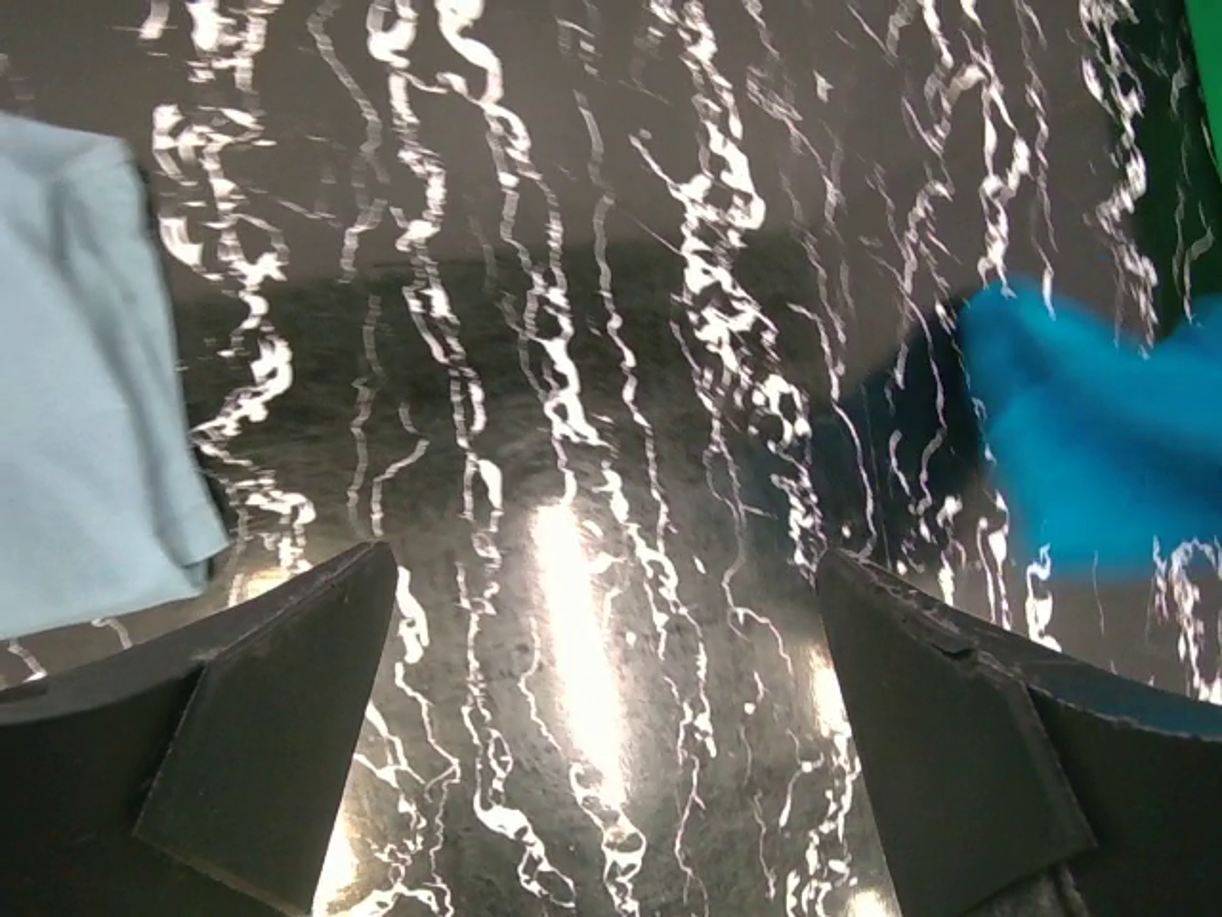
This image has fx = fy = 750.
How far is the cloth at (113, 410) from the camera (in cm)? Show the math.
Real size ≈ 21.9 cm
Endpoints: (113, 138), (113, 614)
Size in the image = 614 - 138 = 476 px
Depth = focal length * real size / size in the image = 750 * 21.9 / 476 = 34.5 cm
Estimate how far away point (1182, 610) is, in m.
0.56
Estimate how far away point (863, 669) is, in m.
0.12
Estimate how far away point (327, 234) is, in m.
0.39
